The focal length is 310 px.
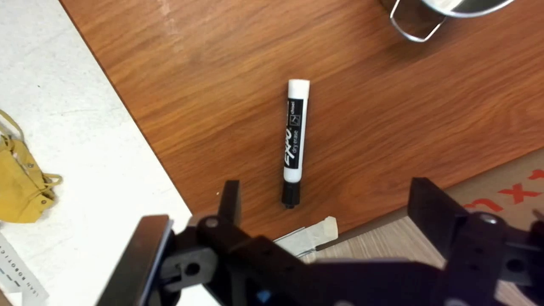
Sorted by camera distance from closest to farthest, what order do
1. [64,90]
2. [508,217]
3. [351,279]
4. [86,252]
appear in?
[351,279], [508,217], [64,90], [86,252]

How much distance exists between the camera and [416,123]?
28.6 centimetres

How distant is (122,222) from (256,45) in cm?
106.3

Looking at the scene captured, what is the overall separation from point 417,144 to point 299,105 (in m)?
0.119

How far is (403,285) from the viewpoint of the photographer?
0.267 feet

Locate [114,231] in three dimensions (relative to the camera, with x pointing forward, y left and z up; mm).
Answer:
(1136, 578, -282)

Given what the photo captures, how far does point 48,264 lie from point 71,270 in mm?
86

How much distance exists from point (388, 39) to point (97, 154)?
1.055 meters

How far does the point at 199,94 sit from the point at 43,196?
1.070m

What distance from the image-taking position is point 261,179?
304mm

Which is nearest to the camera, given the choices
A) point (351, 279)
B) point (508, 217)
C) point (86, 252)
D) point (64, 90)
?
point (351, 279)

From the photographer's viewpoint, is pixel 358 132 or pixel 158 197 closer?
pixel 358 132

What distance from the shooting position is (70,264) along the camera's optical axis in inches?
46.48

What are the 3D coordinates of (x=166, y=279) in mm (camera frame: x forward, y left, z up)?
(100, 34, -40)

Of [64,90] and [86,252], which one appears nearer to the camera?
[64,90]

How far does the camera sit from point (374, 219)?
31.4 centimetres

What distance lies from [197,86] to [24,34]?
1.014m

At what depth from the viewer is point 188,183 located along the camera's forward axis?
0.306 meters

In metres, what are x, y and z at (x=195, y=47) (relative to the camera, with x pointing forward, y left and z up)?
(0.270, 0.067, 0.092)

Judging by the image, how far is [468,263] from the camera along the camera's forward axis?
0.269 ft

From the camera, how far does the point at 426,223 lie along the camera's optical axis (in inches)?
5.50

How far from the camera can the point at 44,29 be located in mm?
949

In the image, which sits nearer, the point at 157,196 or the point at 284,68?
the point at 284,68
